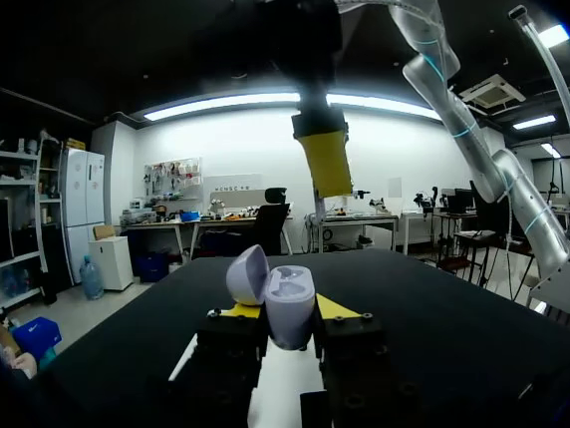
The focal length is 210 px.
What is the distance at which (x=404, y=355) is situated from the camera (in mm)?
171

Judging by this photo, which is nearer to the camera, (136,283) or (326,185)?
(326,185)

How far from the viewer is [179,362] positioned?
0.554 feet

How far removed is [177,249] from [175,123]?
7.147 feet

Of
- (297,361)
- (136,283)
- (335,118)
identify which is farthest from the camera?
(136,283)

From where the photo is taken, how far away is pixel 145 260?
2243mm

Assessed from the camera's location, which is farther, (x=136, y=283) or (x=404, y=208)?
(x=404, y=208)

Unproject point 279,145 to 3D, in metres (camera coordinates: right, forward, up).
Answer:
(-0.090, 3.131, 1.062)

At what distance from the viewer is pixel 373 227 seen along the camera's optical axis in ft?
10.19

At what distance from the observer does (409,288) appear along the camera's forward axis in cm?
34.5

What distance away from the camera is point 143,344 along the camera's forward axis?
19.2 cm

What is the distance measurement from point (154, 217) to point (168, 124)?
1702 millimetres

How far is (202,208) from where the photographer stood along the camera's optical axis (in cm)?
309.8

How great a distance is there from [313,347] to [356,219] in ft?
7.11

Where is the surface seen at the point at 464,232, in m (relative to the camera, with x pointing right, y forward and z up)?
(0.955, 0.813, -0.098)

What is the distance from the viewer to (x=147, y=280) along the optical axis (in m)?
2.23

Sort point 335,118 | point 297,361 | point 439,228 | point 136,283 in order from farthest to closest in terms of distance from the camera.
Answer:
point 439,228 > point 136,283 > point 297,361 > point 335,118

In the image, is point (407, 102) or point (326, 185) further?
point (407, 102)

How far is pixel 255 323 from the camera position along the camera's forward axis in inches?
3.17

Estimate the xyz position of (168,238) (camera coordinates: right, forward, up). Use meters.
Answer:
(-1.845, 2.960, -0.387)

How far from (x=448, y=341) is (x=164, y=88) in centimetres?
403.9

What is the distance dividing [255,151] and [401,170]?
7.871 ft

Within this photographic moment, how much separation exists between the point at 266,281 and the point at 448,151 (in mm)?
4587
